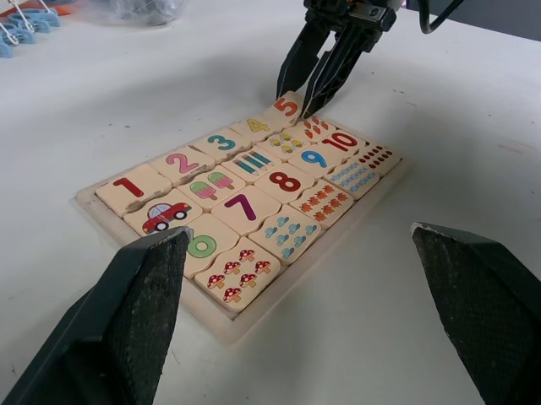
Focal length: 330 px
Looking through the camera, the spot at pixel [283, 337] is about 0.144 m away.
From the camera's viewpoint, the farther of the spot at pixel [284, 180] and the spot at pixel [401, 105] is the spot at pixel [401, 105].
The range from the camera to the spot at pixel [213, 159] is 0.225 m.
Along the camera's viewing axis, the spot at pixel [105, 204] is 0.186 m out.
Of the spot at pixel [358, 150] and the spot at pixel [481, 255], the lower depth value goes to the spot at pixel [481, 255].
